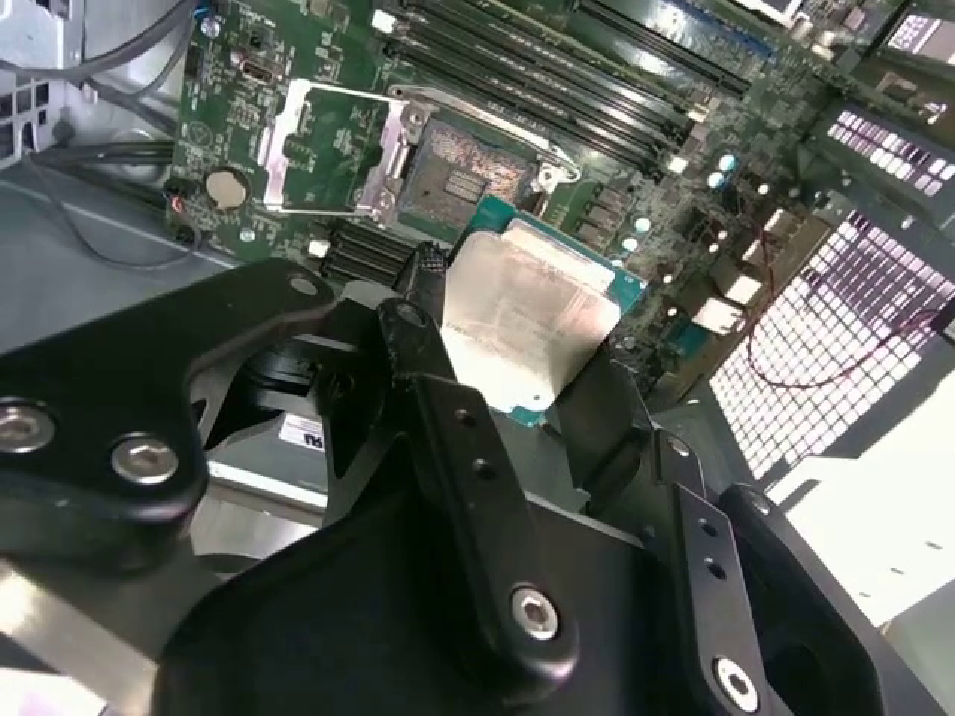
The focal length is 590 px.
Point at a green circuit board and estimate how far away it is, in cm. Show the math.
Position in the image: (743, 93)
Edge pixels: (194, 43), (752, 222)
Size in the image = sqrt((752 - 194)**2 + (222 - 43)**2) = 586 px
True size ~ 28.8 cm
Distance = focal length * true size / size in the image = 590 * 28.8 / 586 = 29.0 cm
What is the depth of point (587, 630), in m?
0.071
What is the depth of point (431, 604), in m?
0.065
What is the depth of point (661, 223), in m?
0.315
